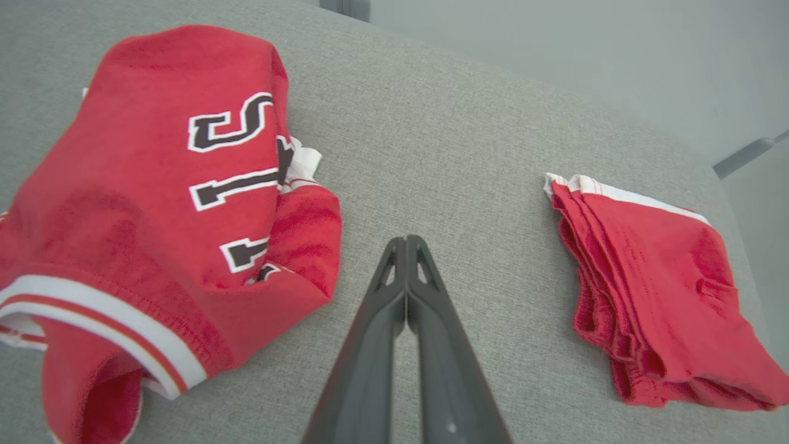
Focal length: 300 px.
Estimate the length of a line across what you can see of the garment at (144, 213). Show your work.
Actual span ≈ 14.9 cm
Opposite edges: (79, 110), (241, 363)
Apparent span = √((241 − 79)² + (363 − 110)²) = 300 px
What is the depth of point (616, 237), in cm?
20.6
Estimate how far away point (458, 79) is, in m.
0.318
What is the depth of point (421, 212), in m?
0.230
